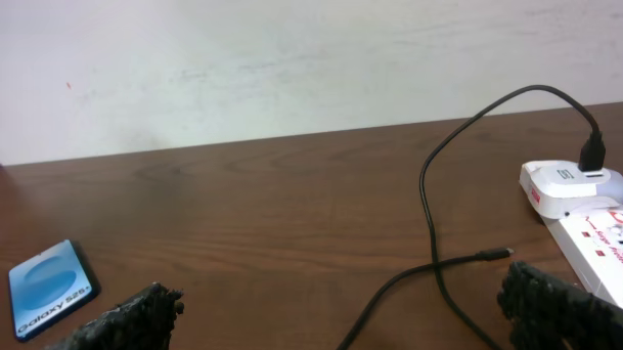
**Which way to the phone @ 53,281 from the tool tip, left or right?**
left

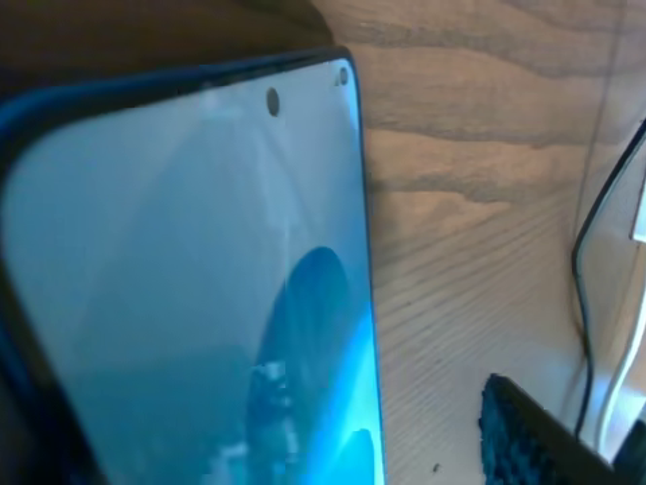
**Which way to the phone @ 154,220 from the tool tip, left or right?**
left

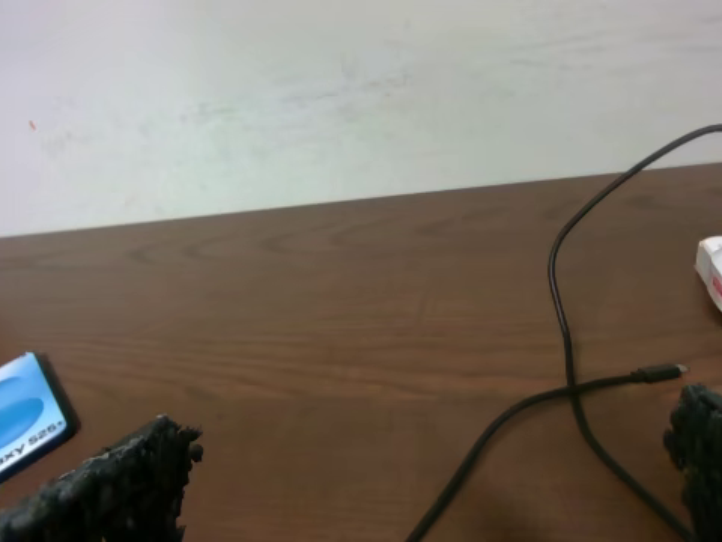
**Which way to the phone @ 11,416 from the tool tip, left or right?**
left

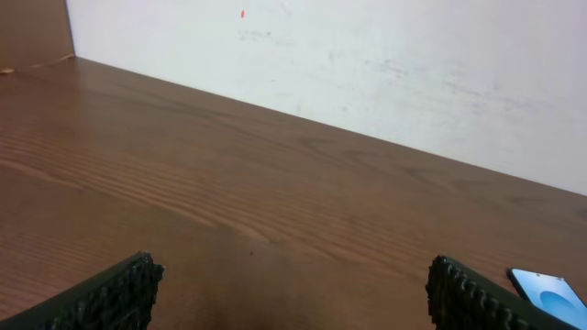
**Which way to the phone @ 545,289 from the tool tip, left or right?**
right

